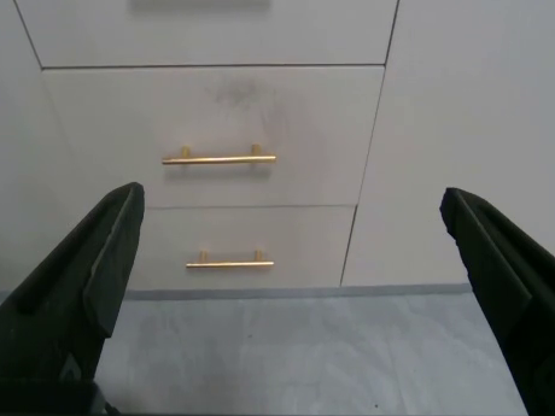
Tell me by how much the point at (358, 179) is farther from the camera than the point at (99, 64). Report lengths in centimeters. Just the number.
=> 14.0
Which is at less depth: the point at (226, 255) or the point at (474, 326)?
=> point at (226, 255)
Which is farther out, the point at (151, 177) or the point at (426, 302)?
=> point at (426, 302)
